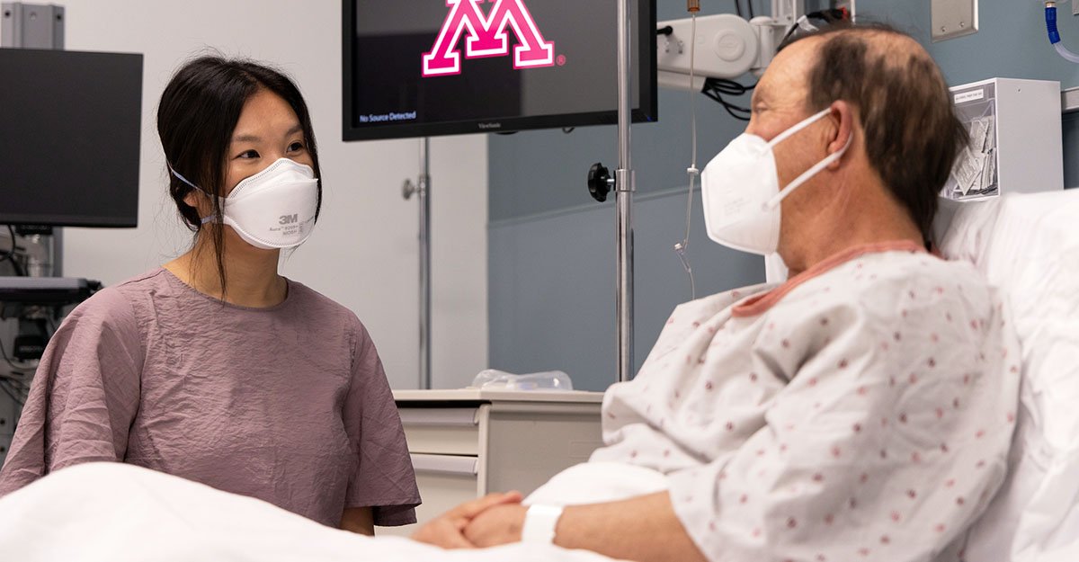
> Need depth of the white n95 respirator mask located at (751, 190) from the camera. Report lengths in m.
2.00 meters
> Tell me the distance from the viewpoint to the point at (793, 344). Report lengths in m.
1.84 meters
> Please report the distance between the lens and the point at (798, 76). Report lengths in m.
1.99 meters
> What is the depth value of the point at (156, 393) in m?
2.24 meters
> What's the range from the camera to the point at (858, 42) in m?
1.96 meters
